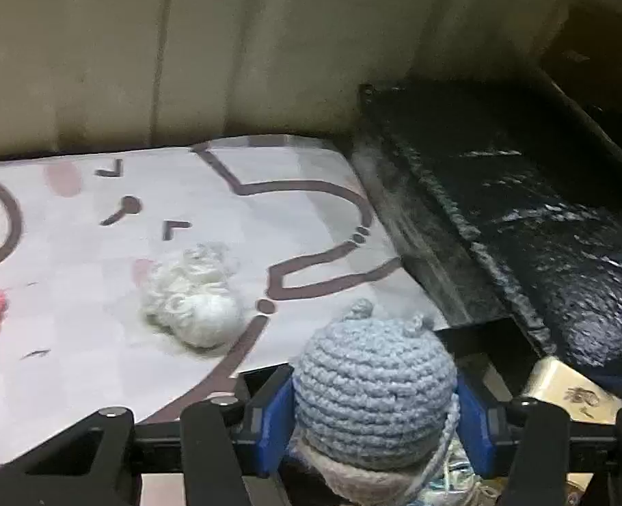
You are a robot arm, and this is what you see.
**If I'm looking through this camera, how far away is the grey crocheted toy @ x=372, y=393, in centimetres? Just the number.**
12.3

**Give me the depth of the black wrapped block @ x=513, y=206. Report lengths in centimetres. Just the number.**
39.6

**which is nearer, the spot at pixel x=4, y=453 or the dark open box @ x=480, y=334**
spot at pixel x=4, y=453

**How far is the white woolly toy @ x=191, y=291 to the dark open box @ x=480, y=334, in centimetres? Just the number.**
19.8

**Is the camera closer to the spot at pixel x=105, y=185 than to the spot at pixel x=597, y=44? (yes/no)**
Yes.

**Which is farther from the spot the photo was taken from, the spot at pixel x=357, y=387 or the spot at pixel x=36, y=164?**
spot at pixel x=36, y=164

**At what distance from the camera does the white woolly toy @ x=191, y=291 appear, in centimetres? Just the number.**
32.2

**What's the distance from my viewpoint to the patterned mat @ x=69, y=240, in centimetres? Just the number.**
36.7

